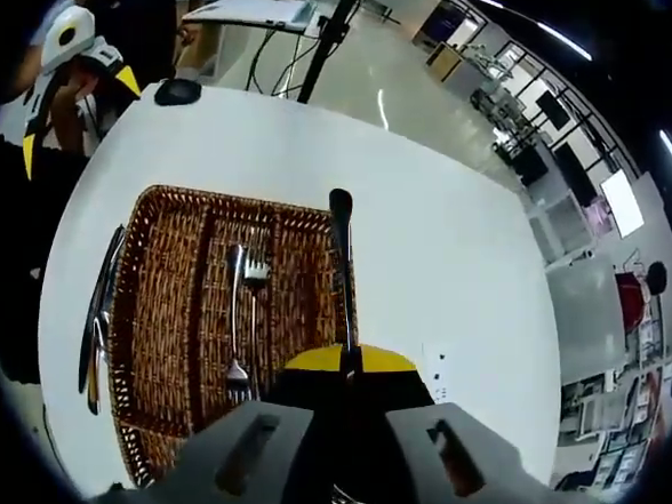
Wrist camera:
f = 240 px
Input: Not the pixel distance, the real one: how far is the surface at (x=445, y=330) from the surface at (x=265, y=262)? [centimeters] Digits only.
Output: 28.4
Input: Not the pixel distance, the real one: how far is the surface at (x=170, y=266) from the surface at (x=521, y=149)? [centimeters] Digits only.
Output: 482.3
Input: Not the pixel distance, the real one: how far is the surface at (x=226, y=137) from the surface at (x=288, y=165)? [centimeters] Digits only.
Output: 11.6
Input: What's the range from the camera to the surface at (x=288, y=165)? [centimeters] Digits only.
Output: 35.2
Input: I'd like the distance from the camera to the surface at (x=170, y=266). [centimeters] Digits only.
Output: 22.8
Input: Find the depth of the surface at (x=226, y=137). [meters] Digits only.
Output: 0.328
